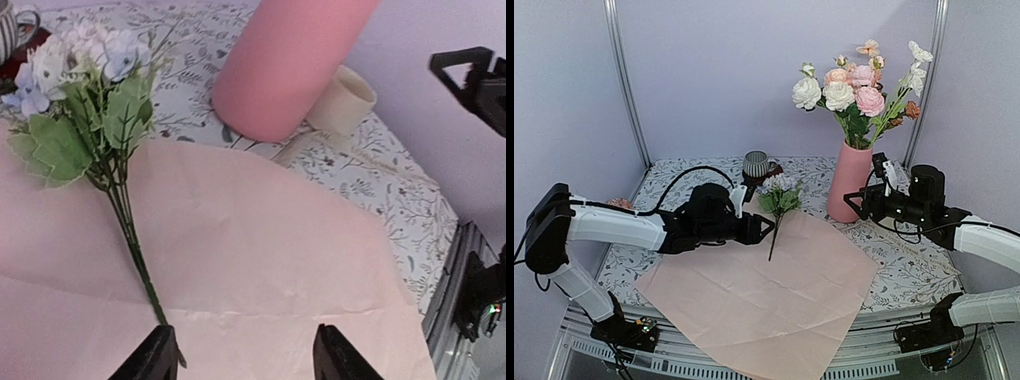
From the viewpoint of this photo, the cream mug located at (342, 105) is 40 cm away.
When the surface at (132, 11) and the surface at (20, 277) are compared by distance to the camera, the closer is the surface at (20, 277).
Depth comparison of the surface at (208, 373) and the surface at (194, 269): the farther is the surface at (194, 269).
By my estimate, the surface at (360, 183) is 42 cm from the camera.
The straight-line distance between the surface at (330, 181) and the cream mug located at (342, 105) is 11 cm.
Along the camera's viewing axis, the surface at (458, 264) is 44 cm out.
